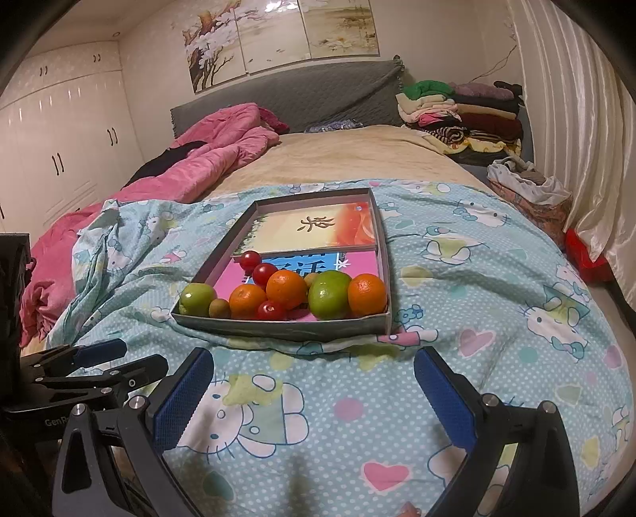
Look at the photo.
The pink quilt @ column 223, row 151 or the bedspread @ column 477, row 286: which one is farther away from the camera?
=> the pink quilt
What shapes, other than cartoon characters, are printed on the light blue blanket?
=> Hearts and dots
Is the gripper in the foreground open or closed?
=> The gripper is open.
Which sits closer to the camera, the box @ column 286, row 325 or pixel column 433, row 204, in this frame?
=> the box @ column 286, row 325
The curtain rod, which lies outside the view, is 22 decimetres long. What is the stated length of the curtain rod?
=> 22 decimetres
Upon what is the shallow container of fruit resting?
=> The container of fruit is resting on a light blue blanket on the bed.
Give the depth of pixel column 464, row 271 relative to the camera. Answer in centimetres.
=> 23.3 cm
